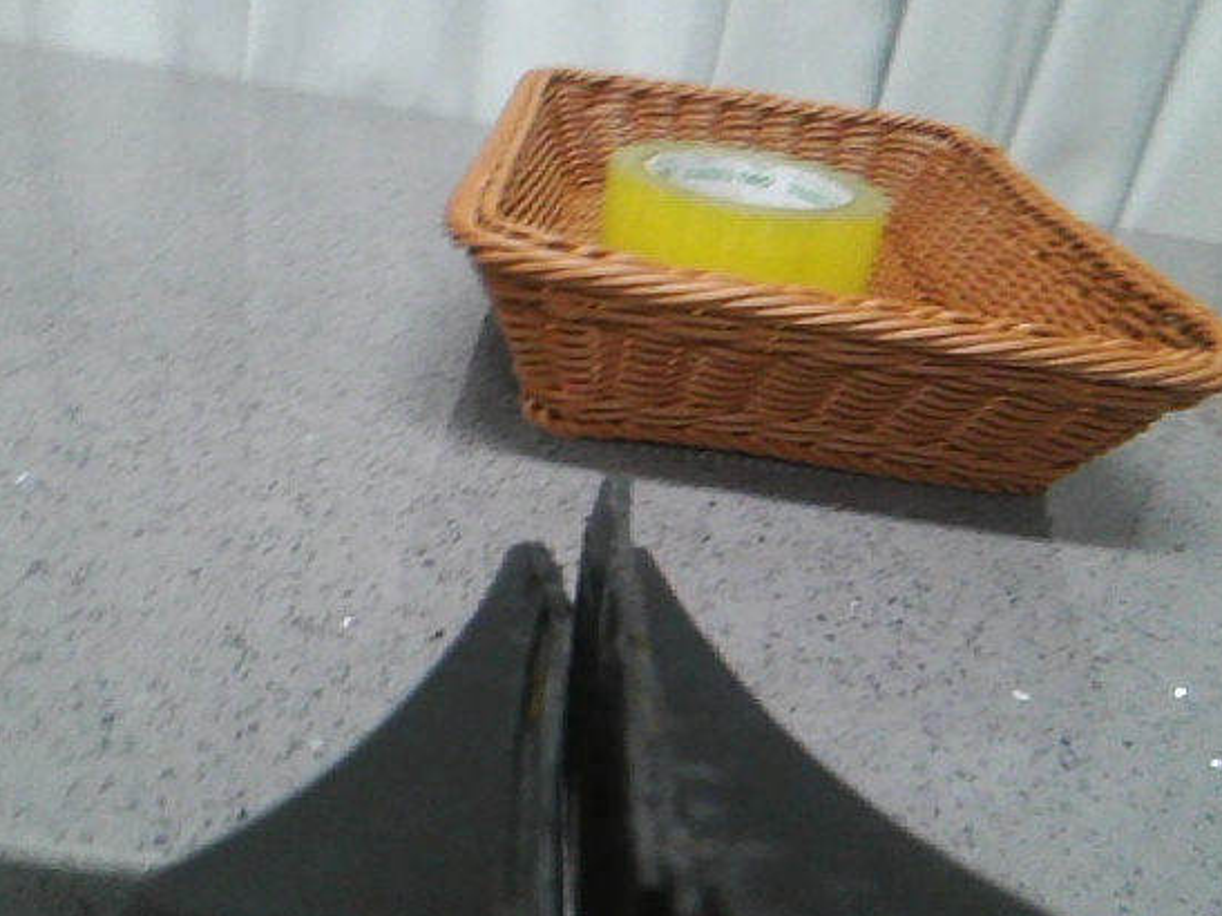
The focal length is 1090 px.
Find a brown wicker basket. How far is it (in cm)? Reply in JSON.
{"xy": [834, 367], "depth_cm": 31.3}
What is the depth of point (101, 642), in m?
0.231
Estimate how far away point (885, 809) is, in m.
0.223
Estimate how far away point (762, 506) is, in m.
0.328
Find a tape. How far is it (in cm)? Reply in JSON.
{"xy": [745, 217], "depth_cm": 38.4}
